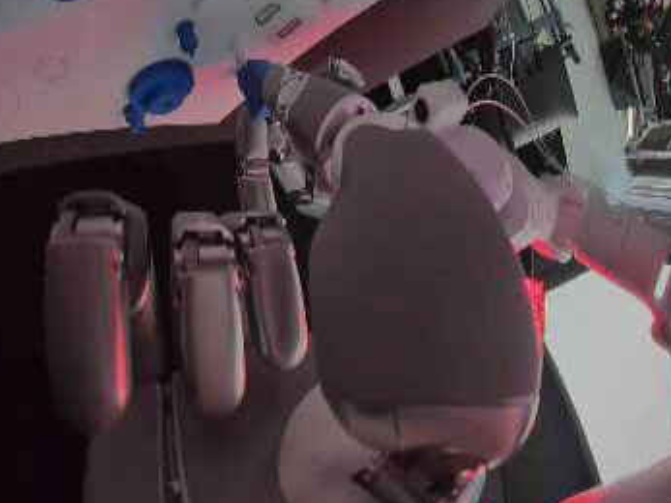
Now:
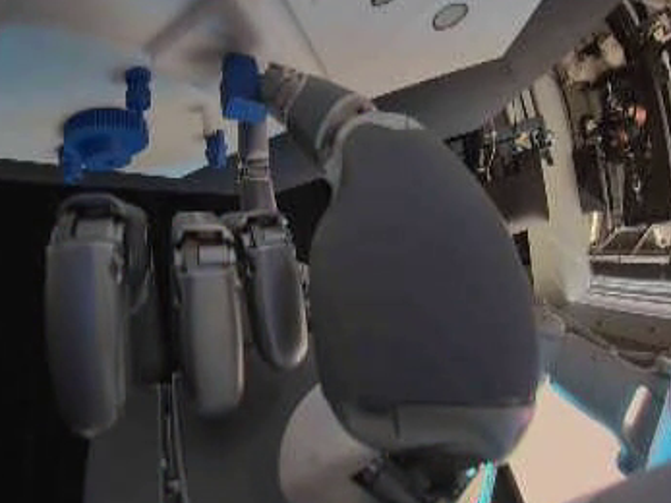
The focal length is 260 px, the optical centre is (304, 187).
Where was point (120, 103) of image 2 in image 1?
[174, 53]
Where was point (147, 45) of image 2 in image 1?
[190, 4]
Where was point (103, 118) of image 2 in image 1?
[160, 70]
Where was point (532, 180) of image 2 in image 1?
[558, 78]
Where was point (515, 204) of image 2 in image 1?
[542, 104]
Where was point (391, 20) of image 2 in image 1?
out of view
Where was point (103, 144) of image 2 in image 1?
[161, 91]
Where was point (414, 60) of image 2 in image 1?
out of view
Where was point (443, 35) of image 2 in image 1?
out of view
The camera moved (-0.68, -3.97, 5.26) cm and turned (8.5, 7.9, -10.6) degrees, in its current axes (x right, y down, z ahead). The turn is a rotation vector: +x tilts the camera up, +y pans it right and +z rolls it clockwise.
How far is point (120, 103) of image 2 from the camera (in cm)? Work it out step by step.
Same point in image 1: (174, 53)
Lens distortion: too large to triangulate
Depth by eye ≈ 13.7 cm
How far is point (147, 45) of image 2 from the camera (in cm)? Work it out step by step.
Same point in image 1: (190, 4)
Lens distortion: too large to triangulate
Depth by eye ≈ 10.5 cm
